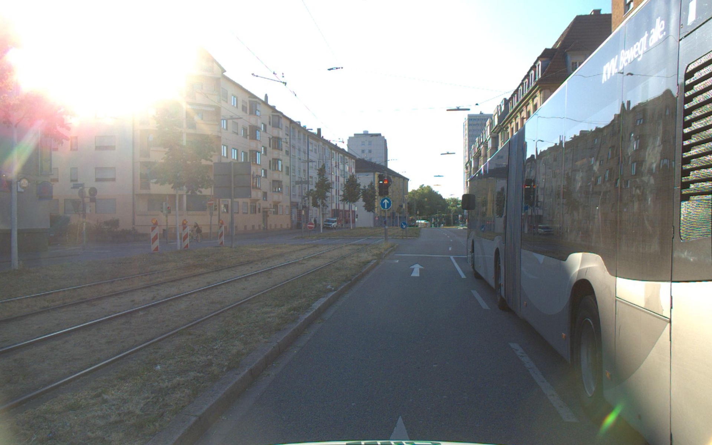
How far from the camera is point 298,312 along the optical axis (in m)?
8.68

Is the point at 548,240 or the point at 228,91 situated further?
the point at 228,91

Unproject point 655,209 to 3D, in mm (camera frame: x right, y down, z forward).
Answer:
(1710, -52, 3490)

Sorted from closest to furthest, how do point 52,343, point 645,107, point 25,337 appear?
point 645,107
point 52,343
point 25,337

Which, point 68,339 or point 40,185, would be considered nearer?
point 68,339

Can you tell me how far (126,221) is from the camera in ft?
181

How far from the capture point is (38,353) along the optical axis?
673 centimetres

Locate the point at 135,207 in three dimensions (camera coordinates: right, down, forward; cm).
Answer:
(-2080, -103, 5502)

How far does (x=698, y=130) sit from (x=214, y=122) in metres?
57.7

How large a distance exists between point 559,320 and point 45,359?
5423mm

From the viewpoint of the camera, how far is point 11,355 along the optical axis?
6.63m

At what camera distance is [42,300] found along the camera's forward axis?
37.4 ft

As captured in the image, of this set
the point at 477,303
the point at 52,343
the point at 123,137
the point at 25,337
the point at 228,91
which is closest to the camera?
the point at 52,343

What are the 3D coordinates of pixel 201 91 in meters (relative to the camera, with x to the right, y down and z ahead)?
(-15.28, -11.56, 56.97)

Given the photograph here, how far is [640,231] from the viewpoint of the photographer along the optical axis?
3732mm

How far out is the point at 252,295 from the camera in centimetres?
1189

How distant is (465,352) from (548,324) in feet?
3.25

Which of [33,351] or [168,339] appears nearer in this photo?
[33,351]

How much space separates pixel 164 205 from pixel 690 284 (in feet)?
160

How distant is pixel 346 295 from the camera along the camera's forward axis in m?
11.9

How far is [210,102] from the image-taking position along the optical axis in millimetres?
57785

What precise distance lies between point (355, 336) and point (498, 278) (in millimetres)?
4211

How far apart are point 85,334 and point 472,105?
116 ft
